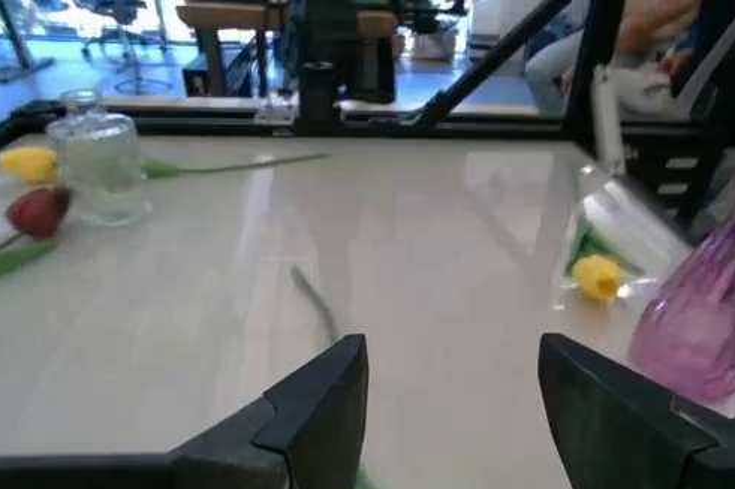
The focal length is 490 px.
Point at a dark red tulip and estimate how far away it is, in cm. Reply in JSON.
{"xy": [36, 211], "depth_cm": 38.8}
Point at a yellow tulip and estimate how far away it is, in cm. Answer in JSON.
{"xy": [30, 163], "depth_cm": 47.0}
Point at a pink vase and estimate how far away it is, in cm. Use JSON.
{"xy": [695, 344], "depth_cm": 28.9}
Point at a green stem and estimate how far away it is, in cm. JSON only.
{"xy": [316, 156], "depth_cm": 59.4}
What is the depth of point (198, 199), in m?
0.486
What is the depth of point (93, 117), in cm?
39.6
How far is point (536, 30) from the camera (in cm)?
60.5
